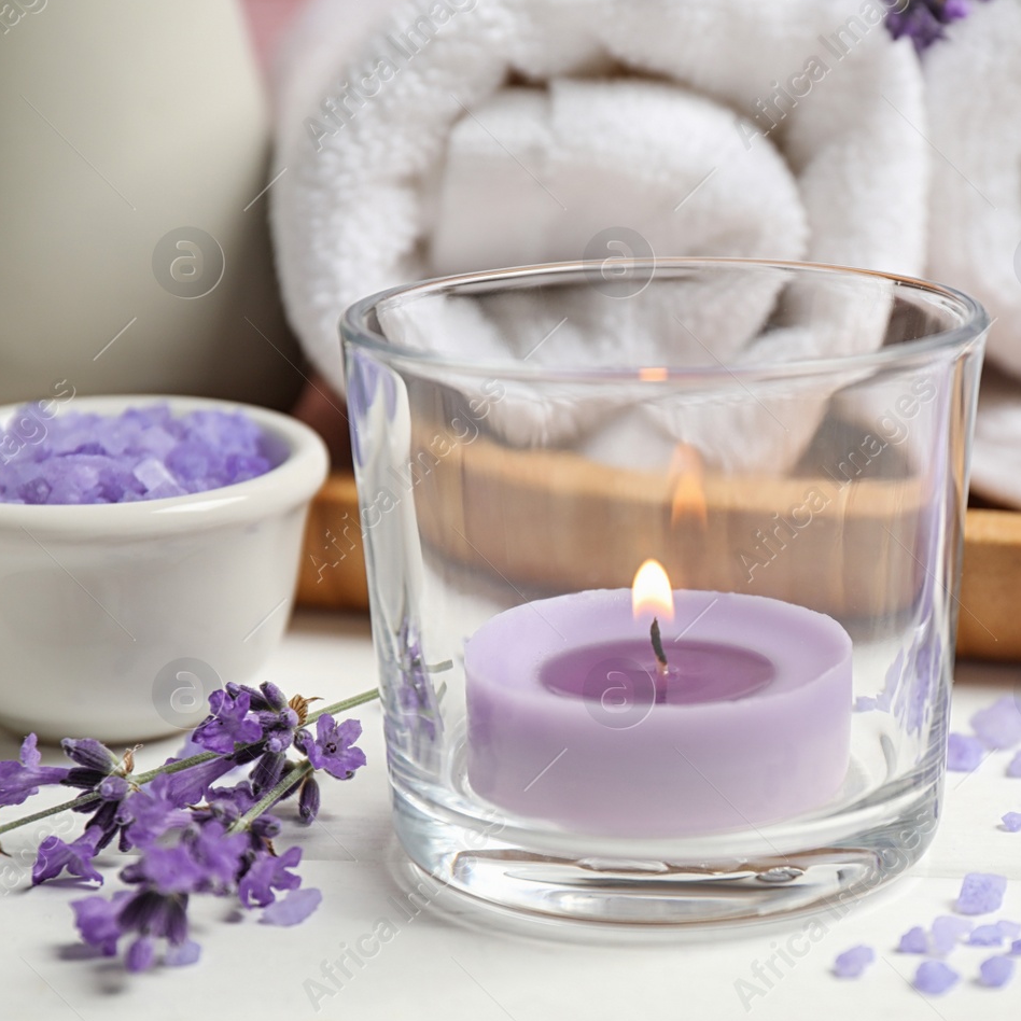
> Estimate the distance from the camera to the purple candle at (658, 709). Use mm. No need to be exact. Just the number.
288
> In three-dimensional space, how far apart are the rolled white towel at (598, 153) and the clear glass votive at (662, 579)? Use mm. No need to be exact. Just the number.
97
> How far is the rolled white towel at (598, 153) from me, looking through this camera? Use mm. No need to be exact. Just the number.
372
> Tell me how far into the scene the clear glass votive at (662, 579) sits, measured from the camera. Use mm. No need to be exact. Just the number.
297
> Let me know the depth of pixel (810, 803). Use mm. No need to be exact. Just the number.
294
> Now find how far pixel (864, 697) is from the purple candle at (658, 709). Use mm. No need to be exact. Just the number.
28
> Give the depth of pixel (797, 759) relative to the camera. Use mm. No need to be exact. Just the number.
292
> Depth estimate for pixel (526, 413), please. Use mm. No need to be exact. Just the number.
286
